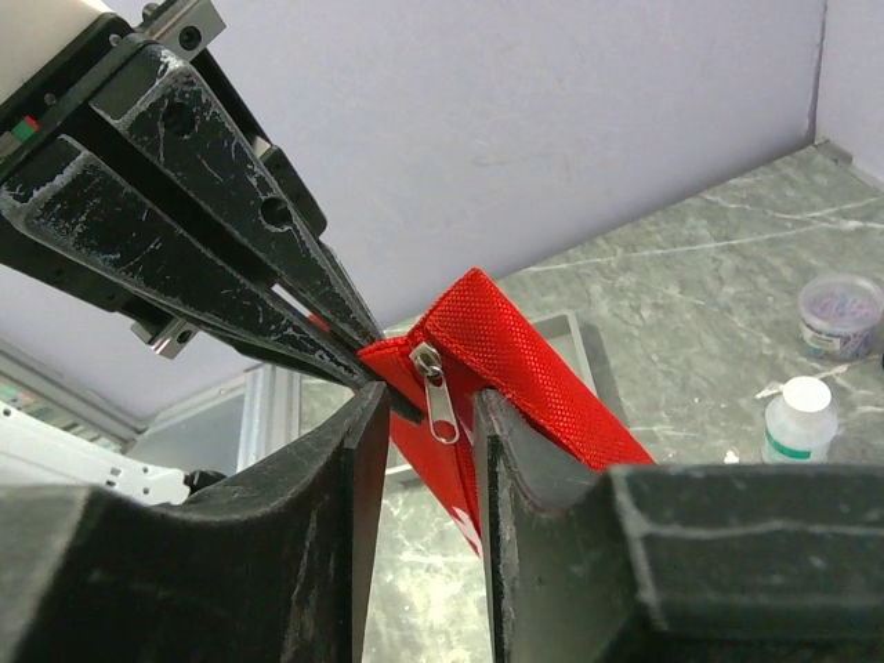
### Is the white cap sitting left or right of the fingertips?
right

### Still short of the white cap after the jaws advance 200 millimeters straight ahead?
no

### Check whether the red first-aid pouch sits less than 40 millimeters away from the jaw tips.
yes

